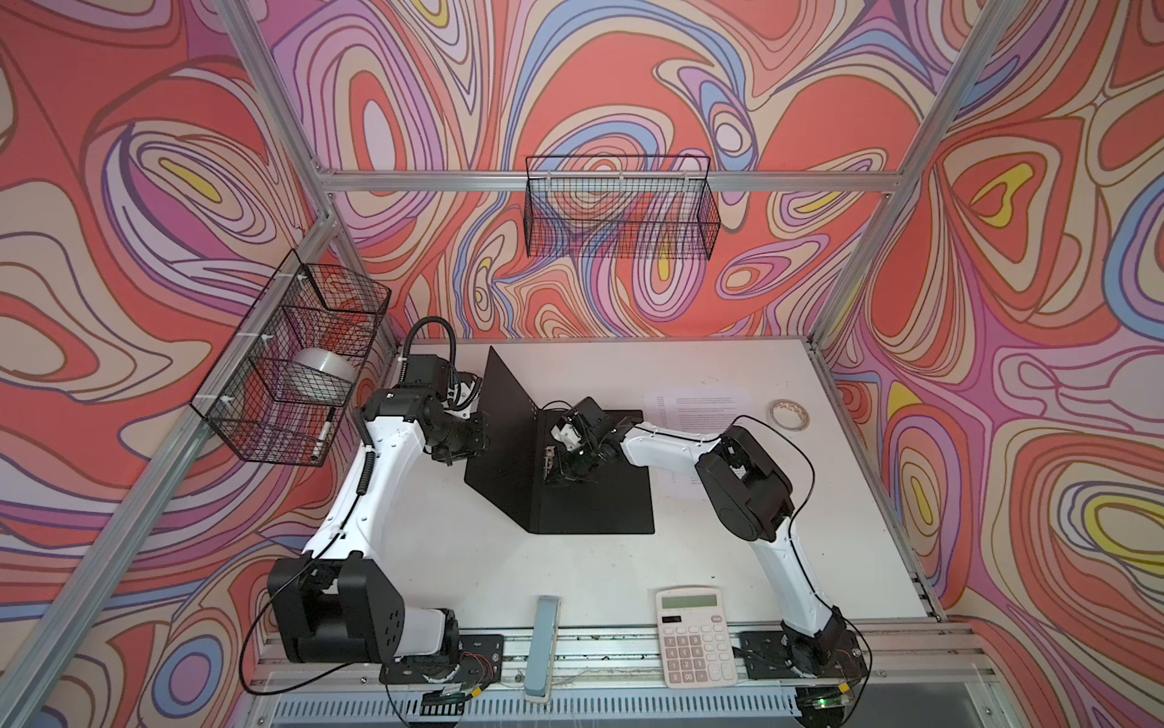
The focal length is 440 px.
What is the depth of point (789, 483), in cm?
59.9
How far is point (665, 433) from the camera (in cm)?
69.3
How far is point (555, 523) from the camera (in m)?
0.904
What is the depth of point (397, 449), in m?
0.511
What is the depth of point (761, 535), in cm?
57.0
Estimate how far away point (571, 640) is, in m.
0.780
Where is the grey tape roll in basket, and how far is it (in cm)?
(316, 371), 70.6 cm
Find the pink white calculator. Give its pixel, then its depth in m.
(698, 650), 0.738 m
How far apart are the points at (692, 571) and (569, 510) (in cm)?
26.5
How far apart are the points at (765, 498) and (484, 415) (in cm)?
43.8
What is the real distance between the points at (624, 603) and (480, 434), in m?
0.403
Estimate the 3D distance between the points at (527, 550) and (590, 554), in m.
0.127
